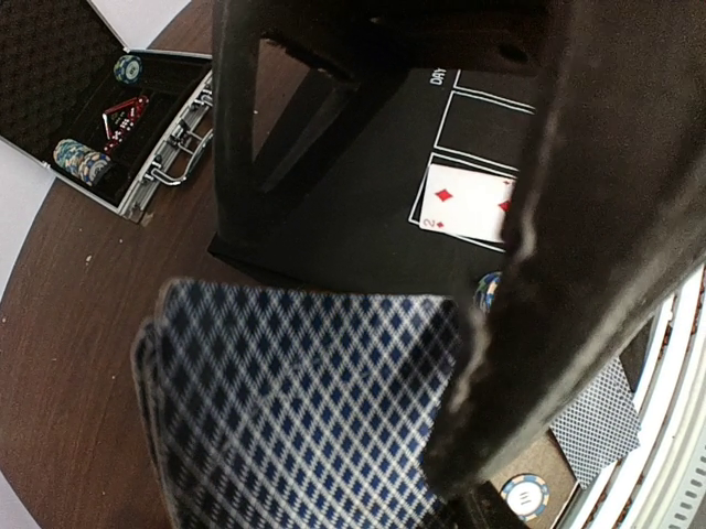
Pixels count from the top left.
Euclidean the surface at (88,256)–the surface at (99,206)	6 cm
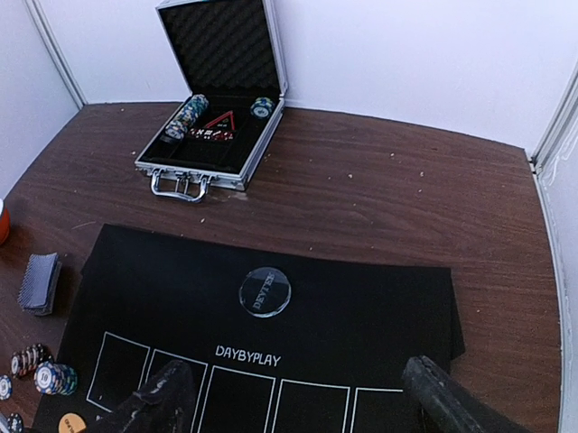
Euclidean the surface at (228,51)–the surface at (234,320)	43 cm
